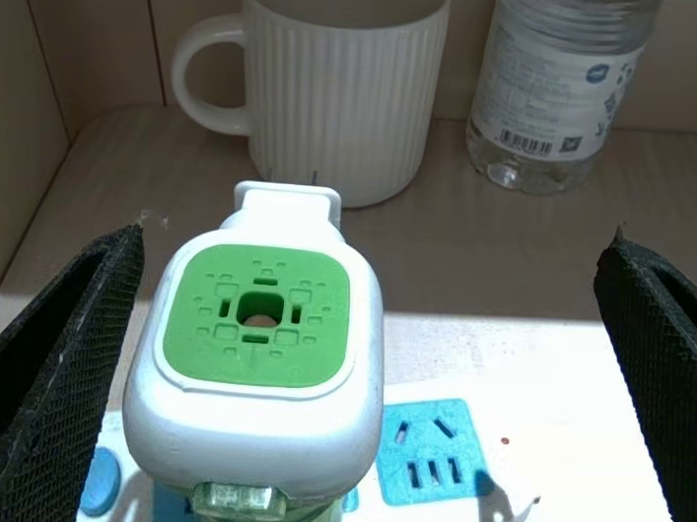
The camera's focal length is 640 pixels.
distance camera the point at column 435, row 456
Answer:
19.1 centimetres.
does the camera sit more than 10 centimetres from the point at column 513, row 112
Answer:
Yes.
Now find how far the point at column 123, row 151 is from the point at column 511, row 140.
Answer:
19.7 centimetres.
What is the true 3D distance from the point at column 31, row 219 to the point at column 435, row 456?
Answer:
21.6 centimetres.
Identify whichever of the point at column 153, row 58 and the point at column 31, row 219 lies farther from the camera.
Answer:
The point at column 153, row 58.
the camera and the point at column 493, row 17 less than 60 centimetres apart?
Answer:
Yes.
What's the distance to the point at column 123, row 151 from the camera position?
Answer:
33.1 centimetres.
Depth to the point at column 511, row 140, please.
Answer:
31.3 centimetres.
